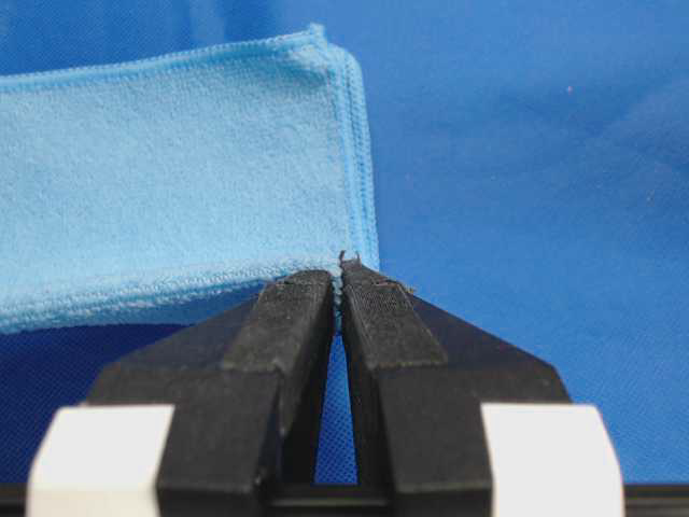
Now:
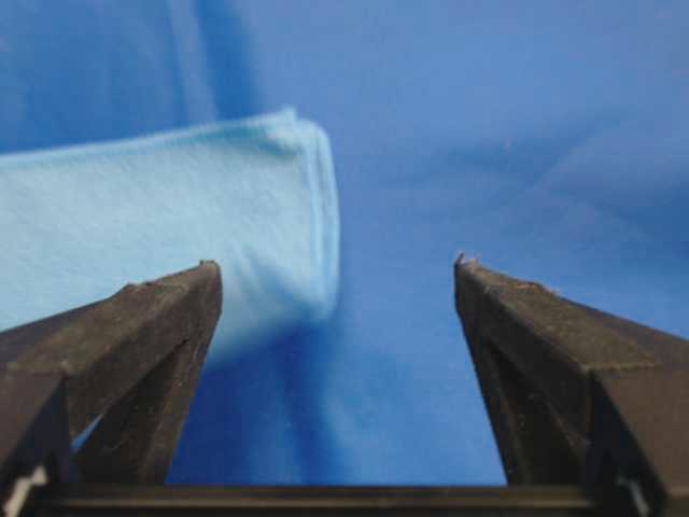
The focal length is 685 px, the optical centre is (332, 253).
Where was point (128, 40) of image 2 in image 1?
out of view
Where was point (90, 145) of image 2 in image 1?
[82, 66]
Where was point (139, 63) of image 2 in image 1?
out of view
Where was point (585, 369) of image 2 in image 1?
on the gripper
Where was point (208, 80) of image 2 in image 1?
out of view
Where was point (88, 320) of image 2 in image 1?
on the gripper
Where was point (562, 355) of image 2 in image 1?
on the gripper
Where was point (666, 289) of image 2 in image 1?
out of view
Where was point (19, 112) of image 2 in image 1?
out of view
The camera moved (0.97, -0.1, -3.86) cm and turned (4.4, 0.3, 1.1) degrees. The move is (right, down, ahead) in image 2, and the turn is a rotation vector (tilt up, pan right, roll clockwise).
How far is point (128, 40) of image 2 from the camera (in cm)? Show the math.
Match in image 1: out of view, so can't triangulate
Depth by eye ≈ 29.9 cm
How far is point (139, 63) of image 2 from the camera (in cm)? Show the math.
Match in image 1: out of view, so can't triangulate
Depth by eye ≈ 29.5 cm
